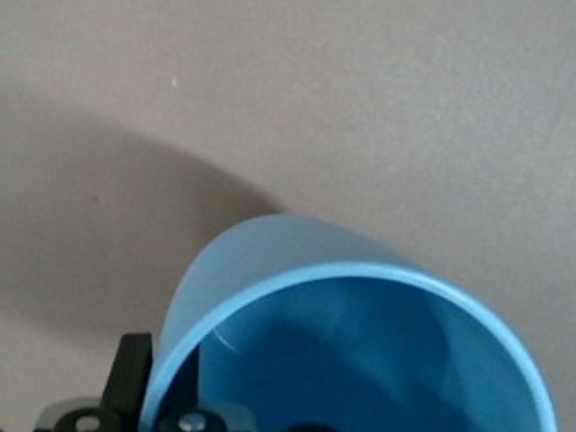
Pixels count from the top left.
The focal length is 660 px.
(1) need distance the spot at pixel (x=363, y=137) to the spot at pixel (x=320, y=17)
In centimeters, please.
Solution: 4.1
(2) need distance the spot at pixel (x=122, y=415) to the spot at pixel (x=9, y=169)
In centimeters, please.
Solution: 10.9
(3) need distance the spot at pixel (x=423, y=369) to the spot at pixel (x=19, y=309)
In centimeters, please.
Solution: 12.8
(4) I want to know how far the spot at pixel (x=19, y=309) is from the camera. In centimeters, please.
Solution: 21.5
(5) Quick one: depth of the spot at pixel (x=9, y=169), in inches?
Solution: 8.0
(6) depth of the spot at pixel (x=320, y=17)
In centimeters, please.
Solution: 20.7
